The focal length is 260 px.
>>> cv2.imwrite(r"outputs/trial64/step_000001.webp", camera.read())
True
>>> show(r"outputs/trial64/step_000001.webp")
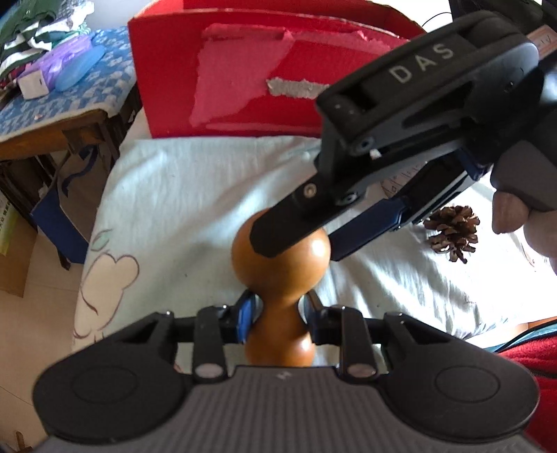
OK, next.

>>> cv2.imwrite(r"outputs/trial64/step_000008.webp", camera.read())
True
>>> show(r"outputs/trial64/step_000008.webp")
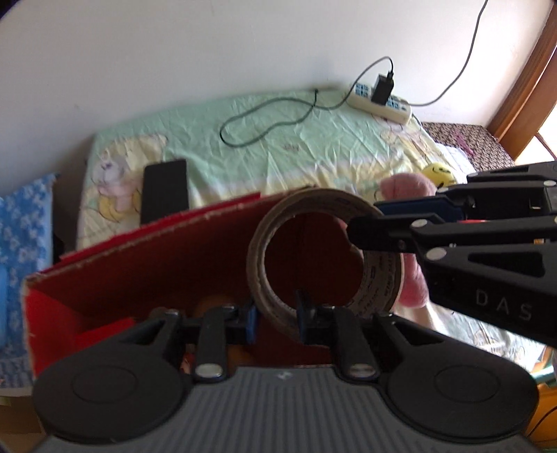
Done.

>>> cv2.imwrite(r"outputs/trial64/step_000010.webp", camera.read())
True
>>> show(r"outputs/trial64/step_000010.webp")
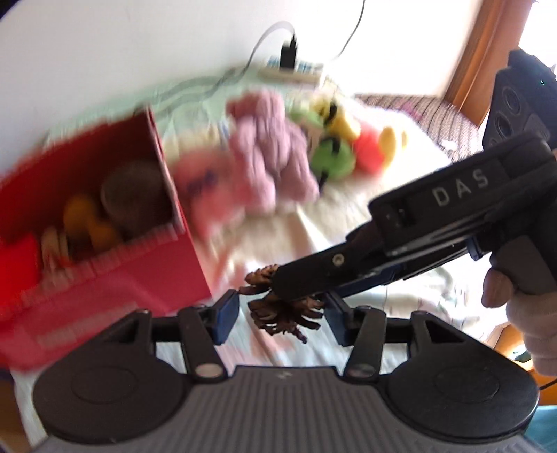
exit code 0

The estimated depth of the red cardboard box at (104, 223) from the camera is 25.8 centimeters.
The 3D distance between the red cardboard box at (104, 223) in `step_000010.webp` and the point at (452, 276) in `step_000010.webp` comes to 48.3 centimeters.
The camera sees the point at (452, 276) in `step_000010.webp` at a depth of 32.8 centimeters.
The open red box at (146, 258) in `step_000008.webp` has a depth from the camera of 18.1 centimeters.
